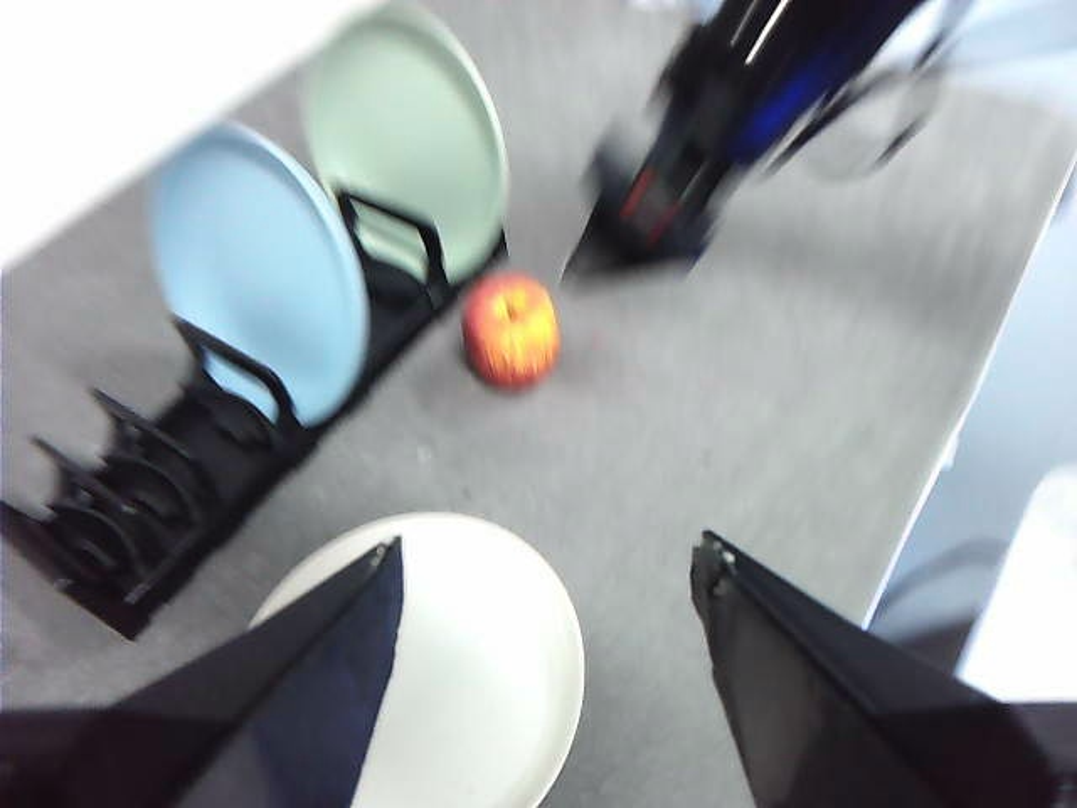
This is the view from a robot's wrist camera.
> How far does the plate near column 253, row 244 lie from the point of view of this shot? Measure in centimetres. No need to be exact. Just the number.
54
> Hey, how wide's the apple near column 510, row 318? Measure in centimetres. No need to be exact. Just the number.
7
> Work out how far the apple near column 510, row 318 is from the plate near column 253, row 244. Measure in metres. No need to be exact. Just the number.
0.19
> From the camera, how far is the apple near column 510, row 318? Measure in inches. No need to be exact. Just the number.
21
